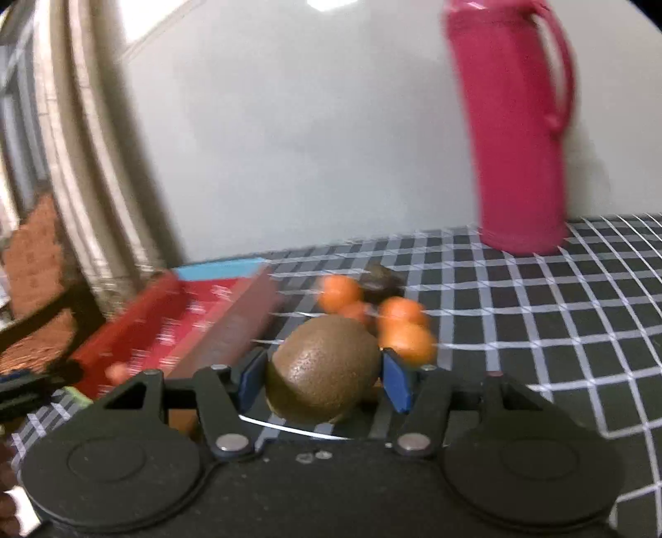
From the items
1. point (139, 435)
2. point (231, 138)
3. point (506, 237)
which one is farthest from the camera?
point (231, 138)

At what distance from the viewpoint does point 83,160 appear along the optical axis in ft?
1.605

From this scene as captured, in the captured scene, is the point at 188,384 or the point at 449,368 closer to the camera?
the point at 188,384

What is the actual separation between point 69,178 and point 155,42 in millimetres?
353

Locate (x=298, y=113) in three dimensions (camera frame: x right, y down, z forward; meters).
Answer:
(-0.042, -0.268, 0.441)

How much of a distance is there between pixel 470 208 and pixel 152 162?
65.5cm

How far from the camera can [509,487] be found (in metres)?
0.038

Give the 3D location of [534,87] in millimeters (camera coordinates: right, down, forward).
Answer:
(218, -202, 215)

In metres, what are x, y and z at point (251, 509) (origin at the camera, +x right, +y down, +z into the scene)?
(-0.012, 0.037, 0.038)

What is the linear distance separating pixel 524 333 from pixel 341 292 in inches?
6.73

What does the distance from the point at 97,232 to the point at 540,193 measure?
803mm

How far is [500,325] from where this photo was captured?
23.3 centimetres

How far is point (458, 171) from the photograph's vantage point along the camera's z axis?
0.403 metres

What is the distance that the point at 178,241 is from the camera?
672mm

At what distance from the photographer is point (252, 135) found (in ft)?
1.590

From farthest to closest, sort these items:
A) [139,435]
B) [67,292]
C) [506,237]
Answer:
[67,292] > [506,237] > [139,435]

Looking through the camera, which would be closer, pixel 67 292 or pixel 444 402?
pixel 444 402

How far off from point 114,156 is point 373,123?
55.4 cm

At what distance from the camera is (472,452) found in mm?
49

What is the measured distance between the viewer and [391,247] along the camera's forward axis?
424 millimetres

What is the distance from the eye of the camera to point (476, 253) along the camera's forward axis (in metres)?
0.346

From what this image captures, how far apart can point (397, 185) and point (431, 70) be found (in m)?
0.188

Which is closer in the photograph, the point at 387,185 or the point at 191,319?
the point at 191,319
